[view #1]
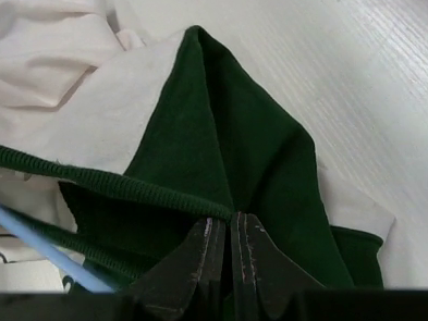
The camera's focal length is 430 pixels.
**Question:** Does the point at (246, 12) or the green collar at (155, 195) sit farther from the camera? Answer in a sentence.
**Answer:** As for the point at (246, 12) and the green collar at (155, 195), the farther away is the point at (246, 12).

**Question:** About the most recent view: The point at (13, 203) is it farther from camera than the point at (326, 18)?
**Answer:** nope

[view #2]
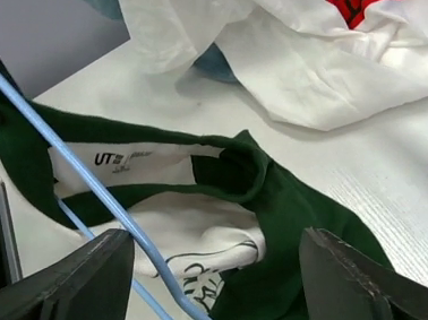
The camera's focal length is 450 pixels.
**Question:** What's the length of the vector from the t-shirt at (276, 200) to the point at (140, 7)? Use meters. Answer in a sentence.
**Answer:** The Euclidean distance from the t-shirt at (276, 200) to the point at (140, 7) measures 0.293 metres.

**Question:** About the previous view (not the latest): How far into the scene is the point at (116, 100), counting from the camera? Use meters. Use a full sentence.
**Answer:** The distance from the camera to the point at (116, 100) comes out to 0.262 metres.

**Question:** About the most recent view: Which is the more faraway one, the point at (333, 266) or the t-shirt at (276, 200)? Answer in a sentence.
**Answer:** Of the point at (333, 266) and the t-shirt at (276, 200), the more distant from the viewpoint is the t-shirt at (276, 200).

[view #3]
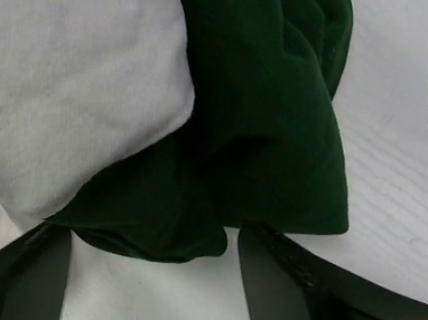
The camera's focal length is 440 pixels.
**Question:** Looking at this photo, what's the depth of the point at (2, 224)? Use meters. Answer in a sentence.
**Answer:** From the viewpoint of this photo, the point at (2, 224) is 0.194 metres away.

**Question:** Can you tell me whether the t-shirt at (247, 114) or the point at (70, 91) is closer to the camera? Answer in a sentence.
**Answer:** Looking at the t-shirt at (247, 114) and the point at (70, 91), the camera sits closer to the point at (70, 91).

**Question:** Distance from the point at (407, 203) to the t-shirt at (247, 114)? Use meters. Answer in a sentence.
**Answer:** In the real scene, the t-shirt at (247, 114) and the point at (407, 203) are separated by 0.091 metres, point to point.

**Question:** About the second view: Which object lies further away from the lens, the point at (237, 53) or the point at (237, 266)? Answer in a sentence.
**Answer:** Comparing the point at (237, 266) and the point at (237, 53), the more distant object is the point at (237, 53).

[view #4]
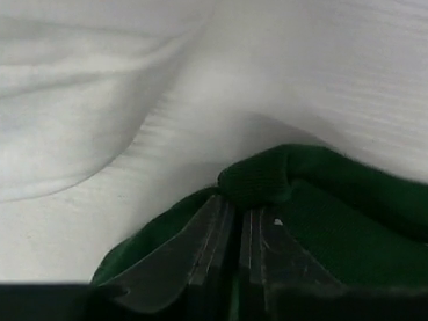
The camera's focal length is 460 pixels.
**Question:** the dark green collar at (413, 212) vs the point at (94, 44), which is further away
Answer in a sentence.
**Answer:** As for the dark green collar at (413, 212) and the point at (94, 44), the farther away is the dark green collar at (413, 212).

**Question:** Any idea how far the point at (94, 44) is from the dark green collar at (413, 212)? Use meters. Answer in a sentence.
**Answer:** Between the point at (94, 44) and the dark green collar at (413, 212), the distance is 0.116 metres.

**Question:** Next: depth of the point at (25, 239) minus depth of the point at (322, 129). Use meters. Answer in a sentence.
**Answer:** The camera's distance to the point at (25, 239) is greater than its distance to the point at (322, 129) by 0.031 metres.

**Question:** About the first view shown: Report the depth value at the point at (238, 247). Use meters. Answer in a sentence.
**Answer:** The point at (238, 247) lies at roughly 0.109 metres from the camera.

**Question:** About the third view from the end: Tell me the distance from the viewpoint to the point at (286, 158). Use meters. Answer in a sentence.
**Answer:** The z-distance from the camera to the point at (286, 158) is 0.496 metres.

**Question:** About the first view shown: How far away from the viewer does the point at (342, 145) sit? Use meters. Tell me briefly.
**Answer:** The depth of the point at (342, 145) is 0.249 metres.

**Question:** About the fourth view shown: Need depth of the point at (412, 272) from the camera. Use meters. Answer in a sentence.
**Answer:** The point at (412, 272) appears at a camera distance of 0.154 metres.

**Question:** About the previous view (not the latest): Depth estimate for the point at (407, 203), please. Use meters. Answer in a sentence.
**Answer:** The distance from the camera to the point at (407, 203) is 0.177 metres.

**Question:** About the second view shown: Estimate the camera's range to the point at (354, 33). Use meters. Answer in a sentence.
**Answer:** The z-distance from the camera to the point at (354, 33) is 0.495 metres.

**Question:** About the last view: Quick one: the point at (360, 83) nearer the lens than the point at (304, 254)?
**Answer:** nope

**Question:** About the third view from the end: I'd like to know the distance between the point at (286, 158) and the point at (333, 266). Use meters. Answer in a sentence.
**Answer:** The straight-line distance between the point at (286, 158) and the point at (333, 266) is 0.393 metres.

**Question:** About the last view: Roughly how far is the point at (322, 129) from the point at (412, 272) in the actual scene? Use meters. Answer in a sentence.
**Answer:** Between the point at (322, 129) and the point at (412, 272), the distance is 0.061 metres.

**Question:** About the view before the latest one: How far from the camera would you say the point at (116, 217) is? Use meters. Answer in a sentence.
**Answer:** Measured from the camera, the point at (116, 217) is 0.108 metres away.

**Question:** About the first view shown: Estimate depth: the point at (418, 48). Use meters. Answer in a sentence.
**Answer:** Looking through the camera, the point at (418, 48) is about 0.233 metres away.

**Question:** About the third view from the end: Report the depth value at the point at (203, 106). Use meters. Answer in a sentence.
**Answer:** The picture puts the point at (203, 106) at a depth of 0.589 metres.

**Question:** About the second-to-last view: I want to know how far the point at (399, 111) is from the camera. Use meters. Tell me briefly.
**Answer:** The point at (399, 111) is at a depth of 0.174 metres.

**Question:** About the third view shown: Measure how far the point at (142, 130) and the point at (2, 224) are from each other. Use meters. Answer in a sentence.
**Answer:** The point at (142, 130) and the point at (2, 224) sit about 0.136 metres from each other.

